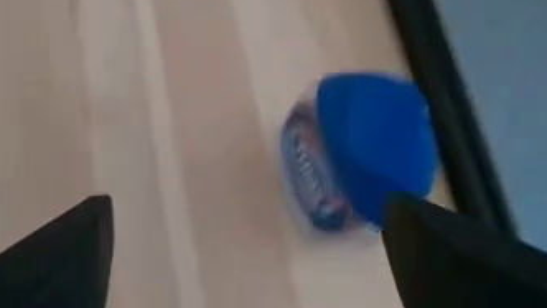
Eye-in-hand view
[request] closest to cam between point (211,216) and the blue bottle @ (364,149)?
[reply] the blue bottle @ (364,149)
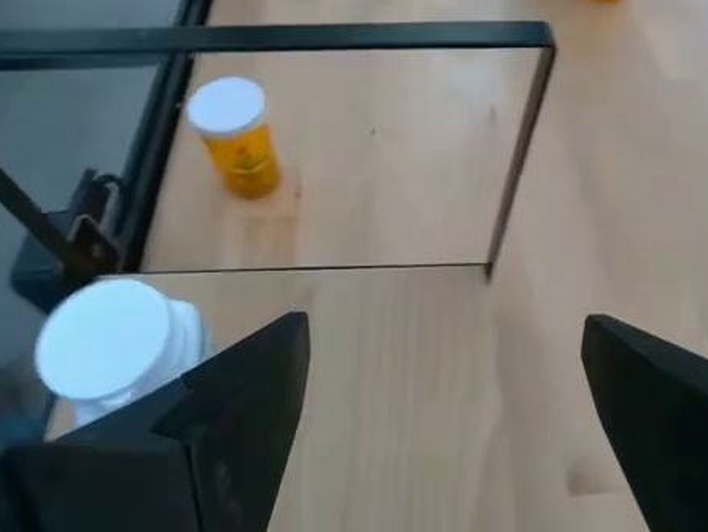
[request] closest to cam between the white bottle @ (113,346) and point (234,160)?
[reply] the white bottle @ (113,346)
